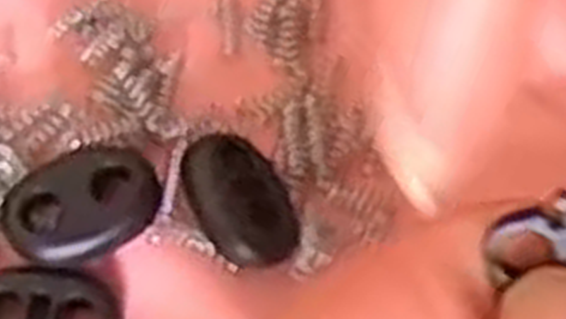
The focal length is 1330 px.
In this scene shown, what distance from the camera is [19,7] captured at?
210 mm

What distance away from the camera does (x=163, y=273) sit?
0.640ft

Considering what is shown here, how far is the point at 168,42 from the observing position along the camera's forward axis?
0.688 feet

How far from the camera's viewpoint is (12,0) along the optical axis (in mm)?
210

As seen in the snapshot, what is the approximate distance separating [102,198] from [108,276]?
0.040 feet

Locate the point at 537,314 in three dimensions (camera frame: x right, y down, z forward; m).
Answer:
(0.024, 0.015, 0.126)

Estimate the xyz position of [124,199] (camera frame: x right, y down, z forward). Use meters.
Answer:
(-0.022, 0.006, 0.194)

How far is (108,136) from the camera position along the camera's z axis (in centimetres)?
19.7

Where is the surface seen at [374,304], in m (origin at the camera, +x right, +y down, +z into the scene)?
(0.009, 0.014, 0.130)

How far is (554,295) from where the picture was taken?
0.415 ft

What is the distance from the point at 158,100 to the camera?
20.4 centimetres

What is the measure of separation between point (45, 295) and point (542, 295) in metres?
0.087

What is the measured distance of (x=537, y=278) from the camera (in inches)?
5.04

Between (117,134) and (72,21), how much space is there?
0.022 meters

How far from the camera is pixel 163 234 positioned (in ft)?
0.641

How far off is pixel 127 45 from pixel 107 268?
35 mm
